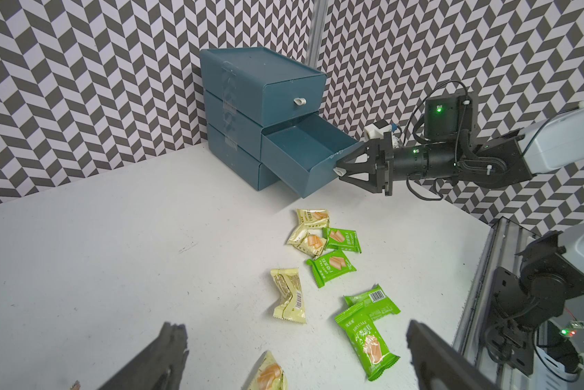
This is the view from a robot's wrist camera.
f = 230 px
Looking at the frame, which way is the yellow packet at pixel 314,218 from the drawer at pixel 257,80, up or down?
Down
Please indicate whether the robot's gripper is to the left or right of the drawer at pixel 257,80 in the image.
Right
As seen in the picture, which way should the gripper move horizontally to close the gap between itself and the yellow packet at pixel 314,218?
Right
